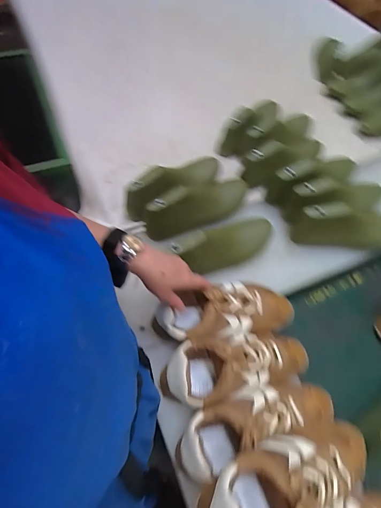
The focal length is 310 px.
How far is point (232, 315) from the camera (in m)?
0.508
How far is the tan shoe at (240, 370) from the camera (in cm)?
50.2
